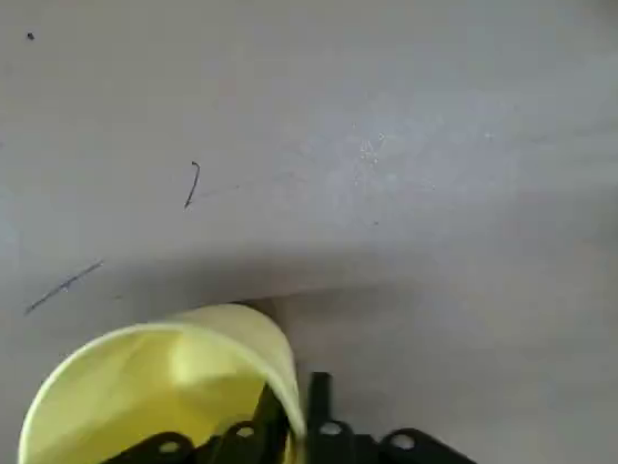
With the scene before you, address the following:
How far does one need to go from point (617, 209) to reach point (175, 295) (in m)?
0.199

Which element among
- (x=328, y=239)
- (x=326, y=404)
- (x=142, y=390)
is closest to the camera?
(x=326, y=404)

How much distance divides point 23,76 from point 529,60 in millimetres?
223

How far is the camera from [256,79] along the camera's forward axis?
7.48 inches

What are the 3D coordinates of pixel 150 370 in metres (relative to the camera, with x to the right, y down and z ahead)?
(-0.063, 0.055, 0.171)

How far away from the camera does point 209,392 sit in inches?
7.25

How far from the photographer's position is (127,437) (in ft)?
0.514

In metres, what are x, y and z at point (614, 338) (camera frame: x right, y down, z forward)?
(0.135, 0.047, 0.182)

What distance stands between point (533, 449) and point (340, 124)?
16.9 cm

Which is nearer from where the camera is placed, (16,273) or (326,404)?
(326,404)

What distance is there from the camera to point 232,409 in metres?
0.185

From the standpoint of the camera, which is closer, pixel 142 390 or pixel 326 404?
pixel 326 404

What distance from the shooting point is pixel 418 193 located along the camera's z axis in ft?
0.613

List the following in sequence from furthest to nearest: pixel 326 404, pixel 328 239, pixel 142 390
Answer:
pixel 328 239 → pixel 142 390 → pixel 326 404

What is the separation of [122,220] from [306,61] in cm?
10.8

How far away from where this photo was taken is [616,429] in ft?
0.601

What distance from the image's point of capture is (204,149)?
19.2 cm

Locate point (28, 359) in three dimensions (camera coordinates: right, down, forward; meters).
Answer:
(-0.129, 0.058, 0.200)

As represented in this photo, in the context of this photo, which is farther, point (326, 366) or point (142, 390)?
point (326, 366)

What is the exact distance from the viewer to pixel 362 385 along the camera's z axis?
19.1 cm

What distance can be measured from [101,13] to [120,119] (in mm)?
47

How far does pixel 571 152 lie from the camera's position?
18.2cm

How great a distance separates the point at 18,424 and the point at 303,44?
216 millimetres
